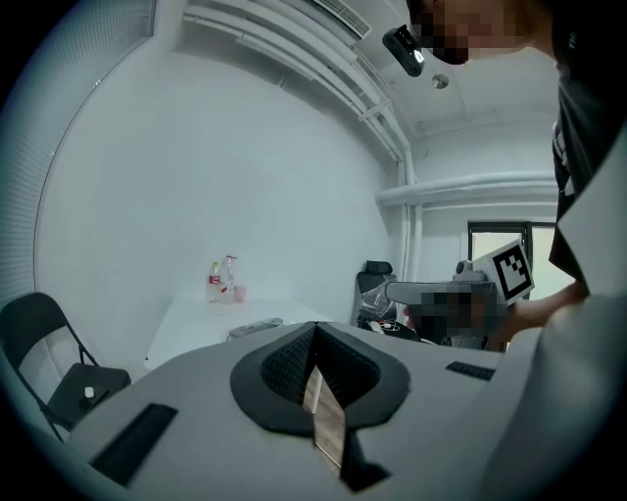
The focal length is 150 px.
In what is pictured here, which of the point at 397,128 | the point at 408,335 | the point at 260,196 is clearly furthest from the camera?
the point at 397,128

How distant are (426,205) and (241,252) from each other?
92.00 inches

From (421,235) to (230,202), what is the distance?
2.270 metres

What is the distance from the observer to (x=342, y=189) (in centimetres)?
151.7

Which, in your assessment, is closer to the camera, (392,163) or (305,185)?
(305,185)

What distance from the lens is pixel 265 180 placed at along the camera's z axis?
0.998 metres

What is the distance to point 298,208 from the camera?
3.877ft

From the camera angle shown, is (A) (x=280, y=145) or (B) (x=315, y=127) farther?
(B) (x=315, y=127)

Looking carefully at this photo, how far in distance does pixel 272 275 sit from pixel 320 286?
1.653 feet

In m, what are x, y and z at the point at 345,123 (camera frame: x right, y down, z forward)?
(0.418, -1.636, 1.553)

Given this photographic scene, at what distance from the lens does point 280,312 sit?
2.670 feet

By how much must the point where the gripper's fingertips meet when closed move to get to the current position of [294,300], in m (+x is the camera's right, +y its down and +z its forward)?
(-0.150, 0.340, 0.972)

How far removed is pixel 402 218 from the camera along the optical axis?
1891mm

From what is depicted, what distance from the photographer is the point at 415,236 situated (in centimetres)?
173.8

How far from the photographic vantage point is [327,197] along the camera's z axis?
1.385 m

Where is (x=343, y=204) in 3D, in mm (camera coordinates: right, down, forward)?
(324, -476, 1526)

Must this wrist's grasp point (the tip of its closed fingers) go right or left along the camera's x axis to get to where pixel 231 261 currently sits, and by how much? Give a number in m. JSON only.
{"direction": "left", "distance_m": 0.514}

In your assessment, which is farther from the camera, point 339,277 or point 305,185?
point 339,277

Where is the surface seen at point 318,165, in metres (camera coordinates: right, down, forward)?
(0.055, -0.801, 1.301)

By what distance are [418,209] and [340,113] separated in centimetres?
165.1

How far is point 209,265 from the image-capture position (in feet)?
2.583

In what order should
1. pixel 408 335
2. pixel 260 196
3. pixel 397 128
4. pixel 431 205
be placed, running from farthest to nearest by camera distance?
pixel 431 205 > pixel 397 128 > pixel 408 335 > pixel 260 196

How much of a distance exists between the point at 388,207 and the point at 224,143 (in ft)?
7.531

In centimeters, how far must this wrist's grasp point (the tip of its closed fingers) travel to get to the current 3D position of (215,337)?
57.0

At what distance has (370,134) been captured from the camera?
183.9cm

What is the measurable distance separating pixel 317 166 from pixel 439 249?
6.088 ft

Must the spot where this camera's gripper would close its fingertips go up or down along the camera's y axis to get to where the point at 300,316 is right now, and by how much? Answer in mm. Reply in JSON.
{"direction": "down", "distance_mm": 332}
